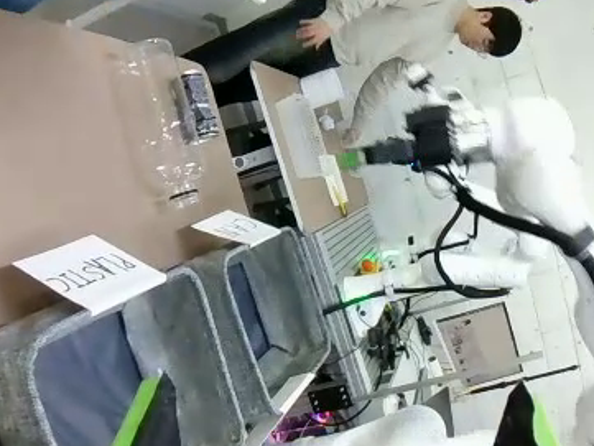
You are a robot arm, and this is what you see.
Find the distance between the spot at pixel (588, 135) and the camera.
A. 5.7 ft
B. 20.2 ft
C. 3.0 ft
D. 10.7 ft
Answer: D
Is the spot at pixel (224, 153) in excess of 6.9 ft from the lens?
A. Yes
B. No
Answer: B
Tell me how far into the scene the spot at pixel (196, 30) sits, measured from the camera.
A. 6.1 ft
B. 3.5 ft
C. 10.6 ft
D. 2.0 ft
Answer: C
